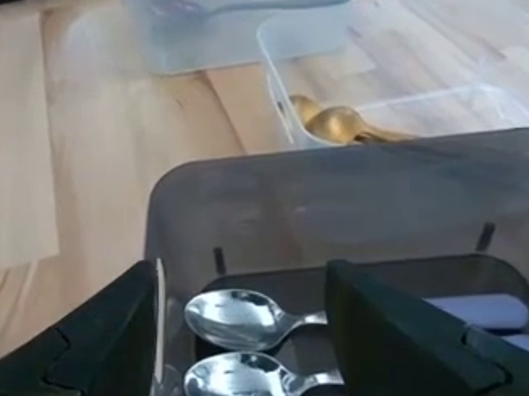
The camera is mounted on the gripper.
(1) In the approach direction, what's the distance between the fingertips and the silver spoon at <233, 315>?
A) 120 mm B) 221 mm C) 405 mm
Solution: A
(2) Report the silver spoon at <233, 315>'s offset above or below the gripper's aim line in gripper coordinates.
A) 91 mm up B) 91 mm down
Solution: B
